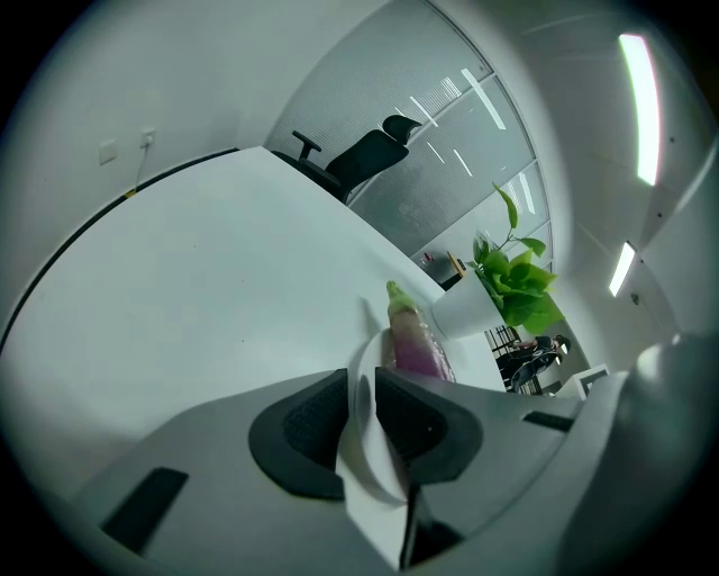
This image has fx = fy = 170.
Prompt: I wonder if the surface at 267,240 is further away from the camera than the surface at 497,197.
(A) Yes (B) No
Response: B

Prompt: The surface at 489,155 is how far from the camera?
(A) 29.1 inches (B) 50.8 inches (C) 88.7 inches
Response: B

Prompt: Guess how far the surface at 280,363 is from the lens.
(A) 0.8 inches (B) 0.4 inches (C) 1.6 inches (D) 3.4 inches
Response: D

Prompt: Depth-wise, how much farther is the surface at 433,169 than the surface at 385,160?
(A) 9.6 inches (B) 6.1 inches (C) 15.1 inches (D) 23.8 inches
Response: D

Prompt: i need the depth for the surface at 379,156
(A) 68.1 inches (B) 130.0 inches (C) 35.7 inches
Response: C

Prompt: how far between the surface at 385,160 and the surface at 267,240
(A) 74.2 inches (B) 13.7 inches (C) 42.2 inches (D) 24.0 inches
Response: C

